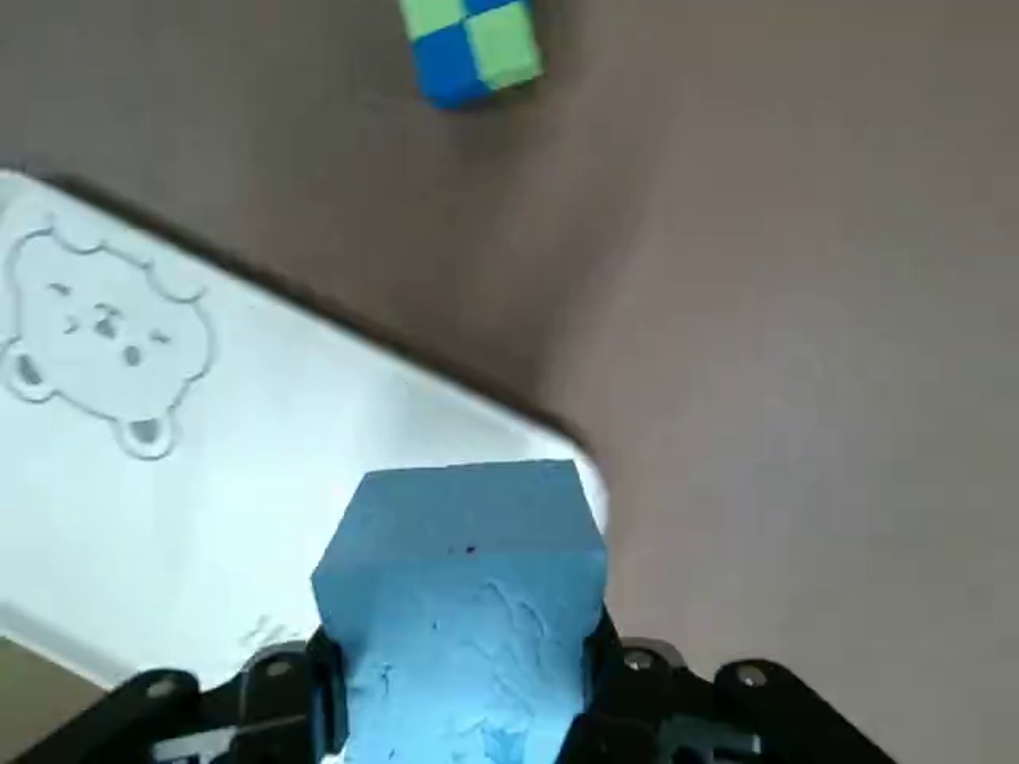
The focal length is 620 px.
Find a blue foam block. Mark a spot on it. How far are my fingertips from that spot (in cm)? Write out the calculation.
Where the fingertips would meet: pixel (477, 600), depth ≈ 15.6 cm
Blue foam block: pixel (457, 581), depth ≈ 11.6 cm
Ahead = object depth - fingertip depth = 11.6 - 15.6 = -4.0 cm
Right of the fingertips ≈ -0.2 cm
Down from the fingertips ≈ -1.7 cm
Total distance = √(ahead² + right² + down²) = √((-4.0)² + (-0.2)² + (-1.7)²) = 4.4 cm
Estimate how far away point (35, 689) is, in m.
0.322
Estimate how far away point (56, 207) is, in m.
0.260
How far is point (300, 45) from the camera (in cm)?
23.2
